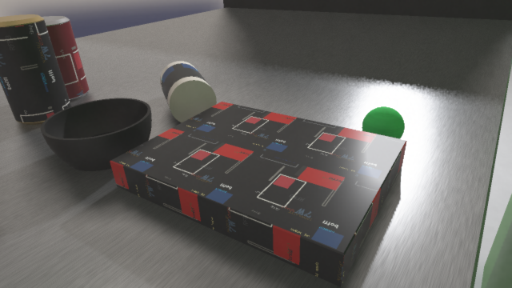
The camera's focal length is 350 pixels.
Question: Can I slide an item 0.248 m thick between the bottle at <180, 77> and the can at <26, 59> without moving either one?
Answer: no

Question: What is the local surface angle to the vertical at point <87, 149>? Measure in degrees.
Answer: 8

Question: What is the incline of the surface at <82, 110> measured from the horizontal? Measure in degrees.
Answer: 85

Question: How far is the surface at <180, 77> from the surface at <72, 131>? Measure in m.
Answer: 0.130

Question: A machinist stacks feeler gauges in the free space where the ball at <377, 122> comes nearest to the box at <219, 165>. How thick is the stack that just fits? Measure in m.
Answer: 0.012

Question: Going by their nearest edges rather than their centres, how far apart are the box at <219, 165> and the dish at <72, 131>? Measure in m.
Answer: 0.015

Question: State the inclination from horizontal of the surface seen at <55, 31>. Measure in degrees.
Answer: 90

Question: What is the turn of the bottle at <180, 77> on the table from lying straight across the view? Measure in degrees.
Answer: 70

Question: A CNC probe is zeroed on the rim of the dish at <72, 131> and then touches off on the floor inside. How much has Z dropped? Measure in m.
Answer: 0.035

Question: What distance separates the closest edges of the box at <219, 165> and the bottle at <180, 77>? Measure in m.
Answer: 0.009

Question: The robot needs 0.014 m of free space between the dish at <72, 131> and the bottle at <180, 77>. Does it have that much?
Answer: yes

